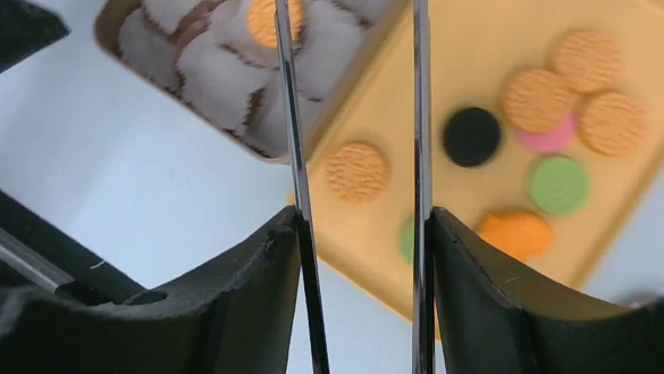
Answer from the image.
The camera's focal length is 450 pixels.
**Question:** in the photo, which way should the gripper shift sideways to get in line with the round orange cookie at (538, 99)?
**Answer:** right

**Question:** Which 3D move takes the black cookie at (472, 132) to the round orange cookie at (538, 99), stated as camera left/right, up/down and forward/back distances? Report lengths in centimeters.
**Answer:** right: 4.5 cm, up: 2.3 cm, back: 1.2 cm

